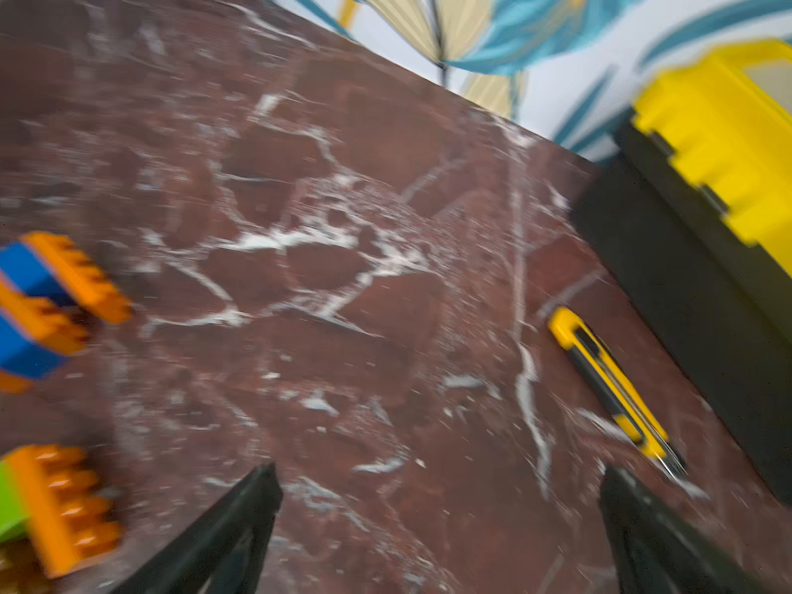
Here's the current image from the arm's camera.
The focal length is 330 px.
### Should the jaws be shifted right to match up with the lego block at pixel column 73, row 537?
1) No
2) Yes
1)

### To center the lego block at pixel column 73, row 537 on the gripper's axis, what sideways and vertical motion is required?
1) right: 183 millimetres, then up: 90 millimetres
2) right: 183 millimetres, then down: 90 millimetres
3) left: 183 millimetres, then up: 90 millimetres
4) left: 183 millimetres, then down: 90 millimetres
4)

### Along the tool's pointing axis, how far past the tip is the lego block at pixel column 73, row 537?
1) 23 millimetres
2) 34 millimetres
2)

